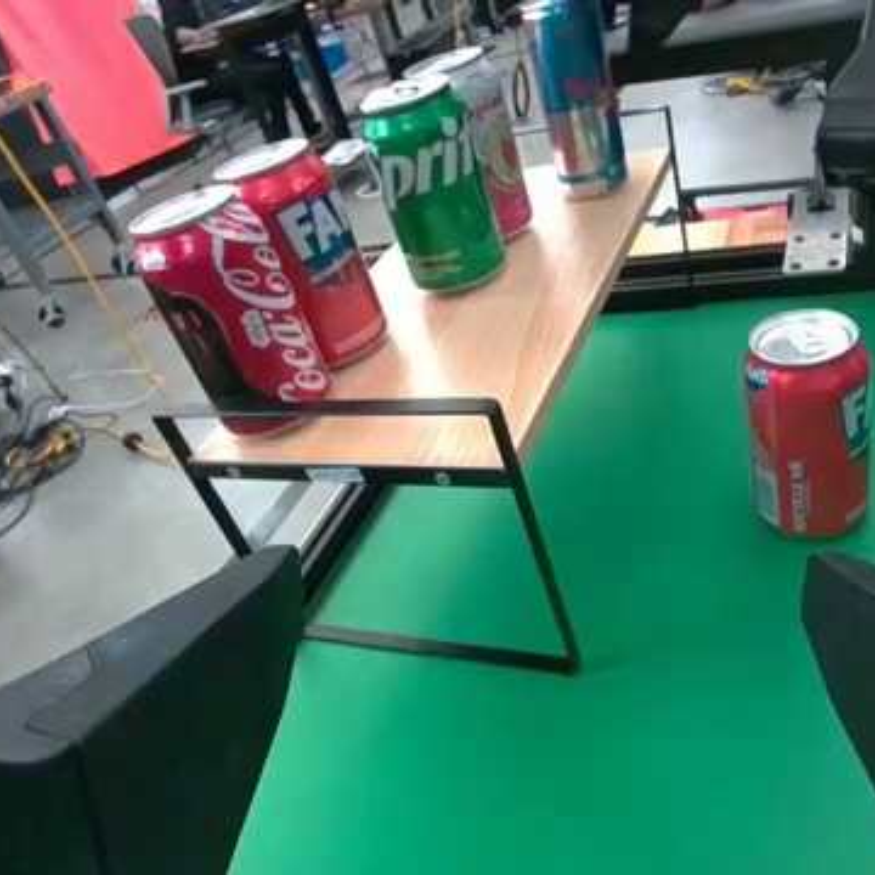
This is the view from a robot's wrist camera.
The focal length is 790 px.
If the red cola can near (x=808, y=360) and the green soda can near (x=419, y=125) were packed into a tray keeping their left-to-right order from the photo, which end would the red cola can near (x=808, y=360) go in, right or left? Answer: Right
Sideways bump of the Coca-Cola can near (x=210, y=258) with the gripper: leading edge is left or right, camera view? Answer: Left
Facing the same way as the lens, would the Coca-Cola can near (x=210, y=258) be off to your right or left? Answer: Left
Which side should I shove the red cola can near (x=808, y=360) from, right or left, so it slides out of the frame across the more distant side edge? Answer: Right
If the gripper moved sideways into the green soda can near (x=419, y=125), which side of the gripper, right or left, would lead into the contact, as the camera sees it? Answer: Left
